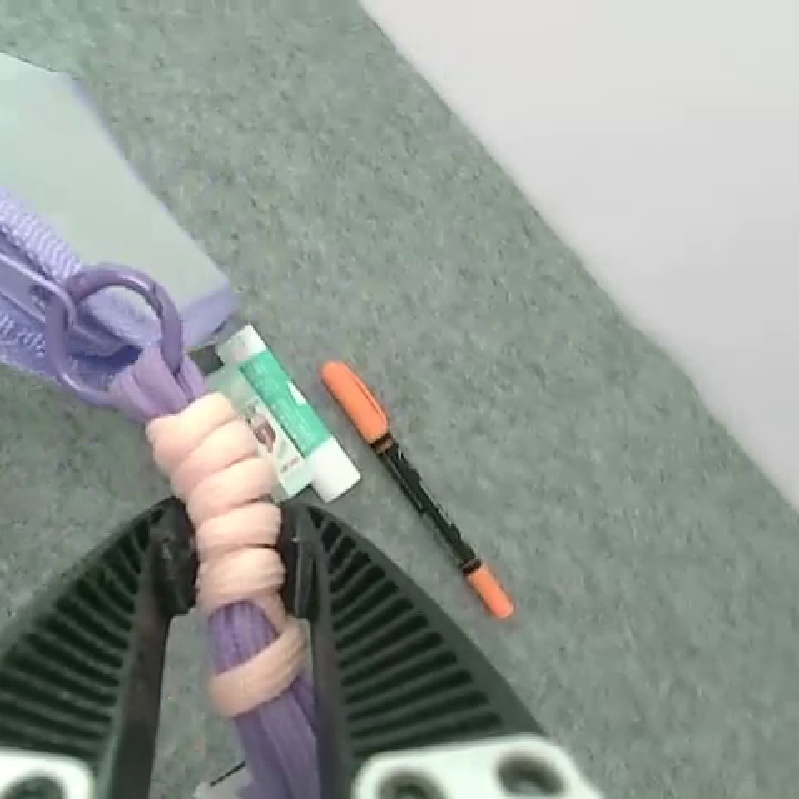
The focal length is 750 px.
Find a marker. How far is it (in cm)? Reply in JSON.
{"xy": [342, 382], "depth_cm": 34.7}
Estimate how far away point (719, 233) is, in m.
0.428
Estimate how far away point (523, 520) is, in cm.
38.1
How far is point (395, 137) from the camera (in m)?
0.439
